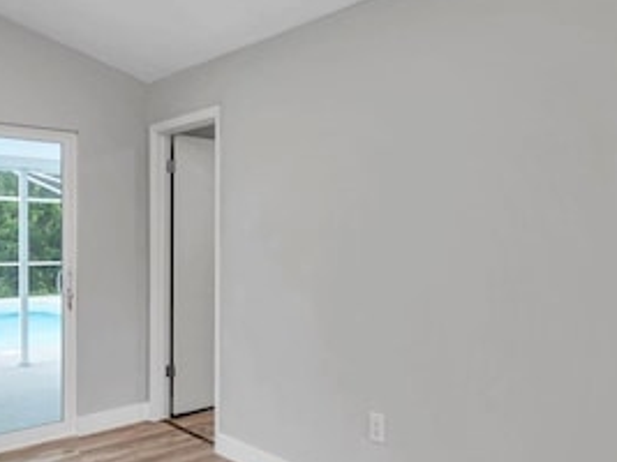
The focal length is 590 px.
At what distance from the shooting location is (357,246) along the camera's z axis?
2.80 metres

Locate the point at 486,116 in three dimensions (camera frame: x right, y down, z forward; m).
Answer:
(0.70, -0.44, 2.29)

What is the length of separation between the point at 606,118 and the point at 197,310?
316 centimetres

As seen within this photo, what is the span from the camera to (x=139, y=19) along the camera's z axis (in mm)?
3353

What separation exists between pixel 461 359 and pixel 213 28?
219 centimetres

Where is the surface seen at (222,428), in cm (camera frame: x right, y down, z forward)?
(-52, 121, 360)

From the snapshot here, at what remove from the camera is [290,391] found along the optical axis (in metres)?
3.15

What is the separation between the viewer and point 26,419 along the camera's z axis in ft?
12.5

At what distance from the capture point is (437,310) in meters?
2.46

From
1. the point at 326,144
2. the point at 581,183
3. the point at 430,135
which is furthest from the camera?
the point at 326,144

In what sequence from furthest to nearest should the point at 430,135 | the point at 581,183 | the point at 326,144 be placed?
the point at 326,144
the point at 430,135
the point at 581,183

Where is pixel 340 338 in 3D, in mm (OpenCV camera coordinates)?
(162, 527, 2876)

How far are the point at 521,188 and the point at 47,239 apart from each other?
9.92 ft

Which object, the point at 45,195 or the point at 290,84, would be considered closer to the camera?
the point at 290,84

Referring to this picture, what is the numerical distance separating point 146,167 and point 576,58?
3016mm

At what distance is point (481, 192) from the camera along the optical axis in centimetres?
230

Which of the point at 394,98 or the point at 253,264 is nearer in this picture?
the point at 394,98

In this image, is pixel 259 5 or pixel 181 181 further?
pixel 181 181

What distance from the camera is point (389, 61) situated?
8.71ft

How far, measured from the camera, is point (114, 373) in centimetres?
407

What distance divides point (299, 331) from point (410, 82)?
4.52ft

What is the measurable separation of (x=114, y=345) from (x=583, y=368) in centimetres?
309

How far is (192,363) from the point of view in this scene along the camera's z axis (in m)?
4.38
